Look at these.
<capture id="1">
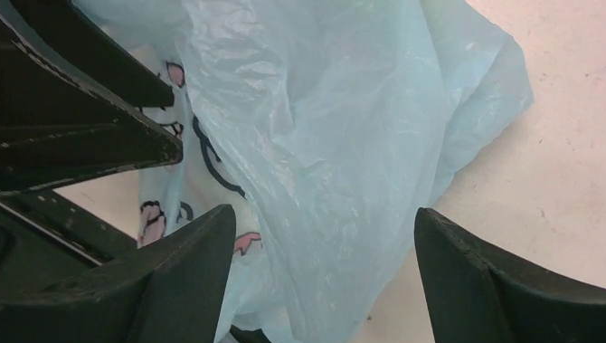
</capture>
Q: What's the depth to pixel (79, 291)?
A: 0.07 metres
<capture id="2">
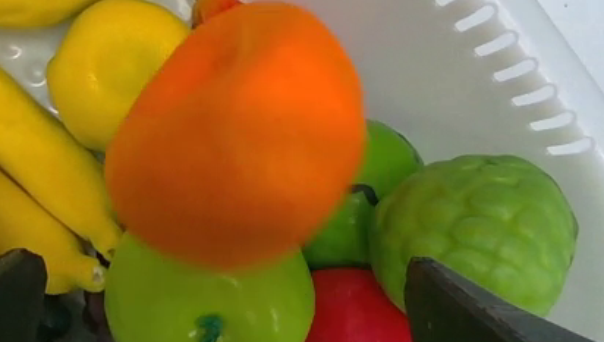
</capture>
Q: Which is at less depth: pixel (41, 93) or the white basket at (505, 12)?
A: the white basket at (505, 12)
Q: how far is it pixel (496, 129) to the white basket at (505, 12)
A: 0.05 metres
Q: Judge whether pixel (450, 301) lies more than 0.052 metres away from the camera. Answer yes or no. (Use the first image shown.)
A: yes
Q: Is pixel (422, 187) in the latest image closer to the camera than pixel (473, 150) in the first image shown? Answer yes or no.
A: yes
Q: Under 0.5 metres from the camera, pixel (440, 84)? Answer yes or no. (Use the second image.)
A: yes
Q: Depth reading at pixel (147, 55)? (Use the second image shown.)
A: 0.27 metres
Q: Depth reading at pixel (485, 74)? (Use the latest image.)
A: 0.24 metres
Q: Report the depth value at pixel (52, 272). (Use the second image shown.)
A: 0.27 metres
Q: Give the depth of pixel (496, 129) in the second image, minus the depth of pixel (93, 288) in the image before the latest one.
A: 0.18 metres
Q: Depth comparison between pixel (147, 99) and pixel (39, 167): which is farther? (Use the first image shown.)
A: pixel (147, 99)
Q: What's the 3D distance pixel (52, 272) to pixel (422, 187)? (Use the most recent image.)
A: 0.16 metres
